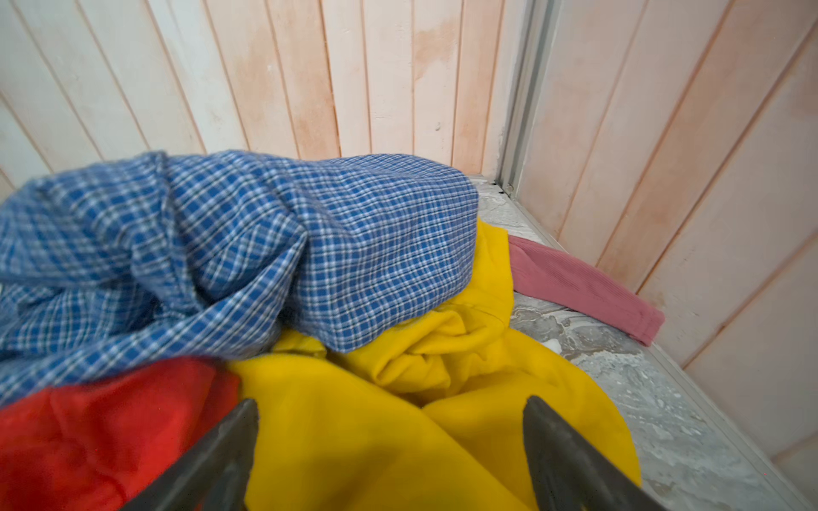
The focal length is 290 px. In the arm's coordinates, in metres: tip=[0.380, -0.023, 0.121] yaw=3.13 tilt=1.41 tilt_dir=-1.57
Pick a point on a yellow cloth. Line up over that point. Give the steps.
Yellow cloth: at (353, 448)
Going straight down, the gripper lands at: (390, 454)
Error right in the picture ≈ -0.015 m
Error up in the picture ≈ 0.002 m
Picture right, in the arm's axes = (cos(yaw), sin(yaw)) = (cos(3.13), sin(3.13)) = (-1.000, 0.012)
Picture up, in the arm's axes = (-sin(yaw), cos(yaw)) = (-0.012, -1.000)
Move = error right × picture right + error up × picture up = -0.015 × (-1.000, 0.012) + 0.002 × (-0.012, -1.000) = (0.015, -0.002) m
Goal = tip + move = (0.380, -0.023) + (0.015, -0.002) = (0.395, -0.025) m
Distance to move = √(0.015² + (-0.002)²) = 0.015 m
Lined up already (within 0.02 m)? 0.015 < 0.02, so yes
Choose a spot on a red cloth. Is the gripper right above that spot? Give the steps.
Red cloth: at (549, 274)
Going straight down, the gripper lands at: (390, 454)
Error right in the picture ≈ 0.150 m
Error up in the picture ≈ 0.160 m
Picture right, in the arm's axes = (cos(yaw), sin(yaw)) = (cos(3.13), sin(3.13)) = (-1.000, 0.012)
Picture up, in the arm's axes = (-sin(yaw), cos(yaw)) = (-0.012, -1.000)
Move = error right × picture right + error up × picture up = 0.150 × (-1.000, 0.012) + 0.160 × (-0.012, -1.000) = (-0.152, -0.158) m
Goal = tip + move = (0.380, -0.023) + (-0.152, -0.158) = (0.228, -0.181) m
Distance to move = √((-0.152)² + (-0.158)²) = 0.219 m
Lined up (within 0.02 m)? 0.219 ≥ 0.02, so no
